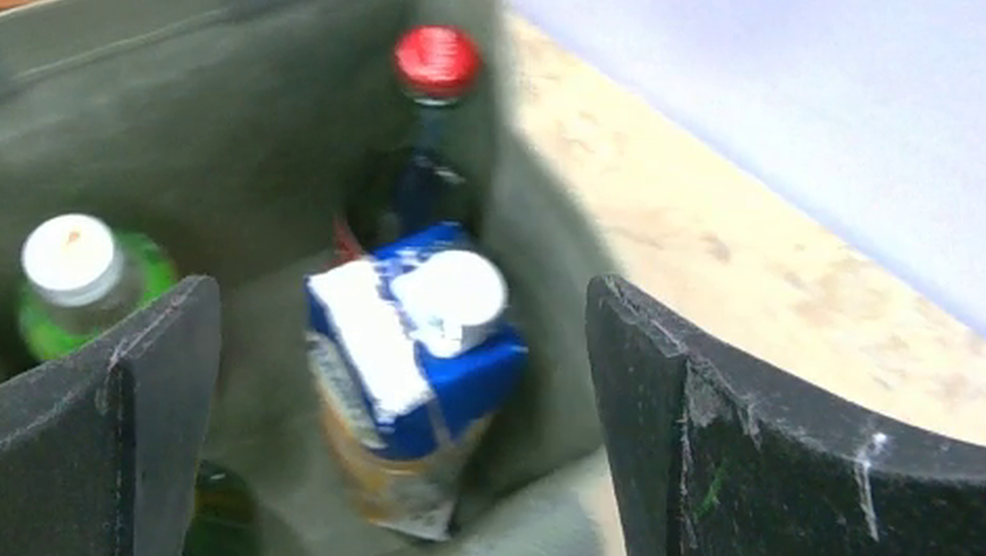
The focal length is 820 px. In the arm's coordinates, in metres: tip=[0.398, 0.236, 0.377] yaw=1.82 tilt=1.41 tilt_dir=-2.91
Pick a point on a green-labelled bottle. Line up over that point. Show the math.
Green-labelled bottle: pixel (90, 274)
Where the gripper would land: (342, 546)
Error right in the image ≈ -0.099 m
Error up in the image ≈ 0.063 m
Image right, in the arm's axes = (cos(yaw), sin(yaw)) = (cos(1.82), sin(1.82)) = (-0.247, 0.969)
Image up, in the arm's axes = (-sin(yaw), cos(yaw)) = (-0.969, -0.247)
Move = error right × image right + error up × image up = -0.099 × (-0.247, 0.969) + 0.063 × (-0.969, -0.247) = (-0.037, -0.111) m
Goal = tip + move = (0.398, 0.236) + (-0.037, -0.111) = (0.361, 0.125) m
Distance to move = √((-0.037)² + (-0.111)²) = 0.117 m
Lined up before the move (within 0.02 m)? 0.117 ≥ 0.02, so no
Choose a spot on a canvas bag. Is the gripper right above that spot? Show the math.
Canvas bag: pixel (197, 99)
Where the gripper would land: (342, 546)
Error right in the image ≈ -0.067 m
Error up in the image ≈ 0.129 m
Image right, in the arm's axes = (cos(yaw), sin(yaw)) = (cos(1.82), sin(1.82)) = (-0.247, 0.969)
Image up, in the arm's axes = (-sin(yaw), cos(yaw)) = (-0.969, -0.247)
Move = error right × image right + error up × image up = -0.067 × (-0.247, 0.969) + 0.129 × (-0.969, -0.247) = (-0.108, -0.097) m
Goal = tip + move = (0.398, 0.236) + (-0.108, -0.097) = (0.290, 0.139) m
Distance to move = √((-0.108)² + (-0.097)²) = 0.145 m
Lined up (within 0.02 m)? 0.145 ≥ 0.02, so no
